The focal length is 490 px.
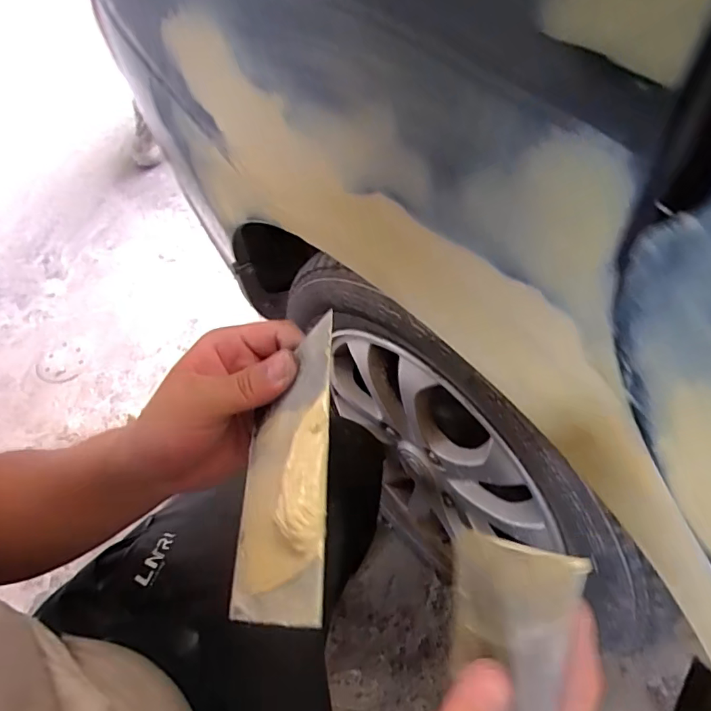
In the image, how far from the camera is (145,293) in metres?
1.363

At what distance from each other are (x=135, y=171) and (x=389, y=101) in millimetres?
1647

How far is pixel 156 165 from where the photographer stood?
161.0 centimetres

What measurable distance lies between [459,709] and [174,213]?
1.561 m

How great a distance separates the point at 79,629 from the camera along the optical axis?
45.7 cm

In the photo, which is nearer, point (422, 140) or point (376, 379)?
point (422, 140)

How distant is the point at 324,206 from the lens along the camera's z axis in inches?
13.67

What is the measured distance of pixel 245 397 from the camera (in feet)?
0.894

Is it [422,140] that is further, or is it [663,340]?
[422,140]

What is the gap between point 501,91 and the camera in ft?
0.693

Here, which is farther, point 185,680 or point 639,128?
point 185,680

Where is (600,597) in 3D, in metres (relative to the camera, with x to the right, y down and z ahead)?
(0.229, 0.226, 0.458)

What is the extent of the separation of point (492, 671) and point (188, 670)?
415 mm

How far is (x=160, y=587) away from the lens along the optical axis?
489 millimetres

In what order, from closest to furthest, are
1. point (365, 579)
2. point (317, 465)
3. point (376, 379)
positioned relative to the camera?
point (317, 465), point (376, 379), point (365, 579)

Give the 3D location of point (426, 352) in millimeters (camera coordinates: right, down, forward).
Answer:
(67, -3, 463)

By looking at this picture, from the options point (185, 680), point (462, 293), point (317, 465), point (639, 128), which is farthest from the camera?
point (185, 680)

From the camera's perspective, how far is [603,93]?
17.6cm

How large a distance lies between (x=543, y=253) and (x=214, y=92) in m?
0.360

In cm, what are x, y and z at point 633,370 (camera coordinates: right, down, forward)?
(11.8, 0.7, 20.9)

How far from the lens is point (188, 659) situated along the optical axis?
48.0 centimetres

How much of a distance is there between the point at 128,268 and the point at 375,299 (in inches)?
43.97

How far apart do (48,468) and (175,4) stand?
15.81 inches
